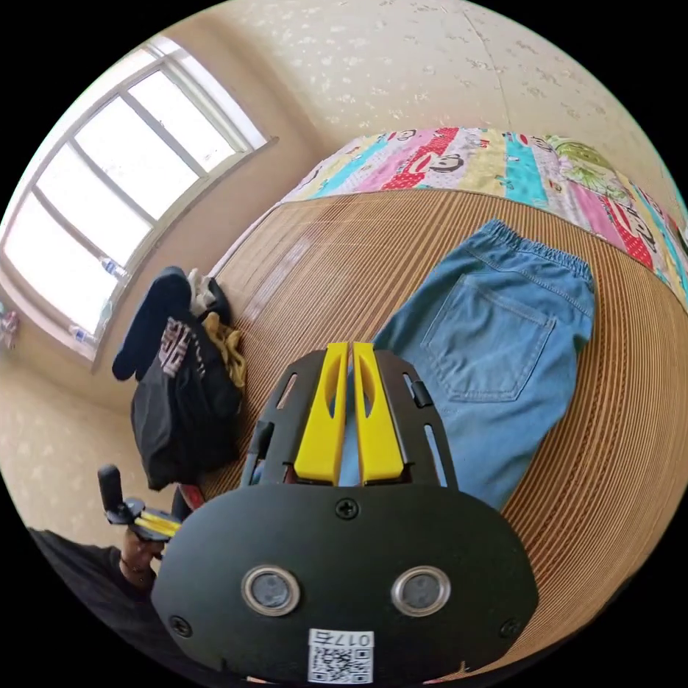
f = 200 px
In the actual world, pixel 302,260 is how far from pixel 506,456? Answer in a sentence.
It's about 581 millimeters.
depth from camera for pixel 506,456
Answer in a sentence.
I'd estimate 165 millimeters.
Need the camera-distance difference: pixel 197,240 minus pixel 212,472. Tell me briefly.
Something like 827 millimeters.
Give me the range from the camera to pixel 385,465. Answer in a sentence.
It's about 59 millimeters away.
